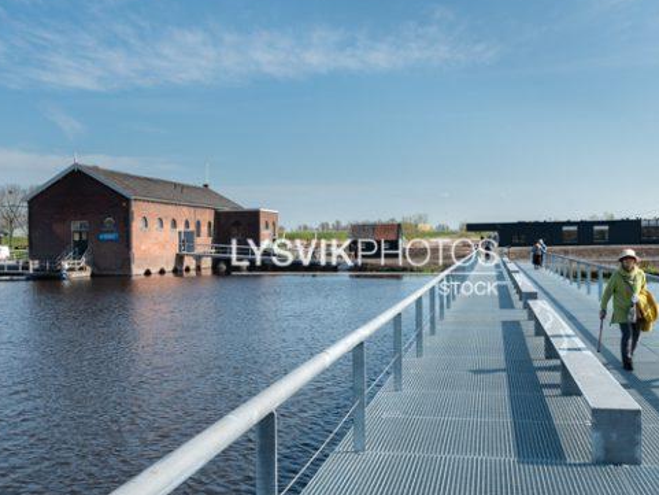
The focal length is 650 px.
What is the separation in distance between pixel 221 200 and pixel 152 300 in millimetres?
35793

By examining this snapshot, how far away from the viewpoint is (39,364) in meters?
14.1

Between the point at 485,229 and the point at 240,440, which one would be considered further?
the point at 485,229

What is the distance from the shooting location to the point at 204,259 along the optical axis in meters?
56.5

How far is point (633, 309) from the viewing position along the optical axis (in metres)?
7.06

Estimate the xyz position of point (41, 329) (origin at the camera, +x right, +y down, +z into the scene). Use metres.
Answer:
(-8.39, 2.43, 19.70)

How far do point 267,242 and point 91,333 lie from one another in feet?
131

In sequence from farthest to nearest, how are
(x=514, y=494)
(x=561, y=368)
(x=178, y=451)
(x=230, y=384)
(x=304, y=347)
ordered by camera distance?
(x=304, y=347)
(x=230, y=384)
(x=561, y=368)
(x=514, y=494)
(x=178, y=451)

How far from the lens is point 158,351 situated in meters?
15.3

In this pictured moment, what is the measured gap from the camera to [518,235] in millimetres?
65310

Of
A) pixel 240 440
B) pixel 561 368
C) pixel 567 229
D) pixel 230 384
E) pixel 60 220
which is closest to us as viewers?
pixel 561 368

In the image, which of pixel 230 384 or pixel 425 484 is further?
pixel 230 384

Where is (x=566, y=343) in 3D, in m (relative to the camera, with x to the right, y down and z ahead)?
(2.33, 0.95, 6.21)

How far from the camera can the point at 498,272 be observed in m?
22.6

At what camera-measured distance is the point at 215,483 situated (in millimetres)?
6828

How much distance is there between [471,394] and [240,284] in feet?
115

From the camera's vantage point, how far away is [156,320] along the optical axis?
21583 millimetres

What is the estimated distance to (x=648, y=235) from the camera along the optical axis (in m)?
61.8

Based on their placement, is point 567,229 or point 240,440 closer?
point 240,440

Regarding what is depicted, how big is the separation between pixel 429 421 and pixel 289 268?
161 feet

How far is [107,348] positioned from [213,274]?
3759 centimetres

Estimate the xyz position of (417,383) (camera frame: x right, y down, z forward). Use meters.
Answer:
(0.95, 1.46, 6.91)

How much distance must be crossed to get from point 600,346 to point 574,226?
59.4 meters
